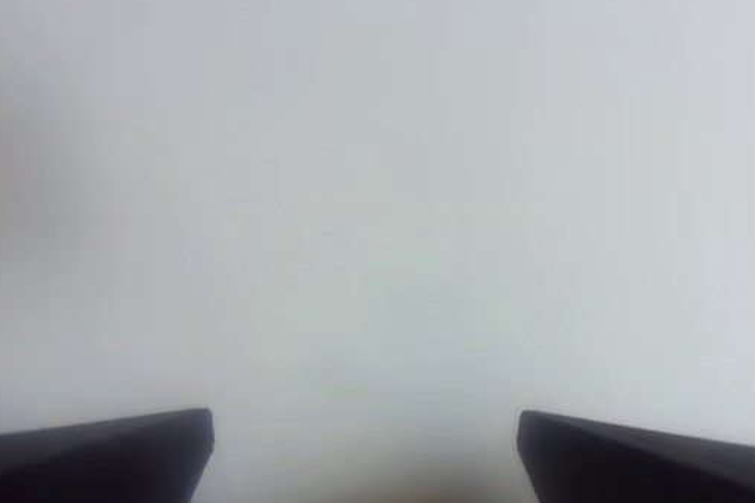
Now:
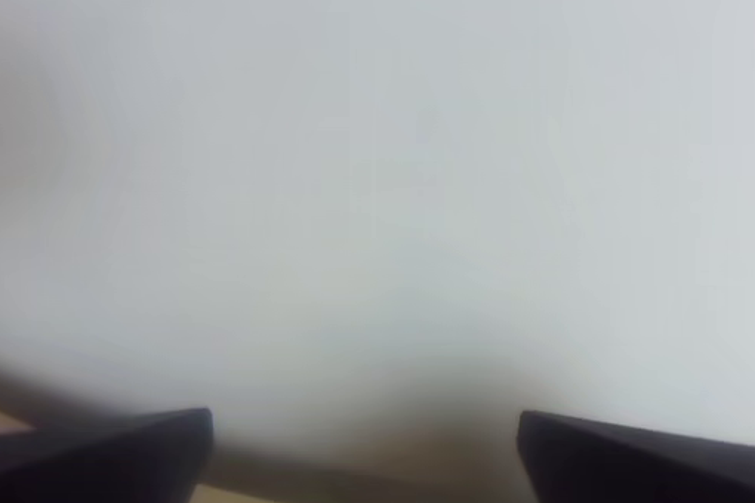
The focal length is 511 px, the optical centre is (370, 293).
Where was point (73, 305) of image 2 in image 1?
[61, 403]
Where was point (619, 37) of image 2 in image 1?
[557, 111]
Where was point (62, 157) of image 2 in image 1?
[36, 268]
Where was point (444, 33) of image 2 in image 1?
[380, 131]
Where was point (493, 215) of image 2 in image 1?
[446, 302]
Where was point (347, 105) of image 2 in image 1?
[293, 211]
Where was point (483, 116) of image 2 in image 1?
[425, 208]
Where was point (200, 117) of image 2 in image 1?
[158, 229]
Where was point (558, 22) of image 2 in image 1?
[493, 105]
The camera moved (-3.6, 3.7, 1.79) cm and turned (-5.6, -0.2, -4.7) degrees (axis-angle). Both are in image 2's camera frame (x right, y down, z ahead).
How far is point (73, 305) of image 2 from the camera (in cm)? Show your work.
In image 1: (61, 403)
Lens distortion: too large to triangulate
Depth by eye ≈ 51.4 cm
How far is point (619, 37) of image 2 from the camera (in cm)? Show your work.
In image 1: (557, 111)
Lens distortion: too large to triangulate
Depth by eye ≈ 33.1 cm
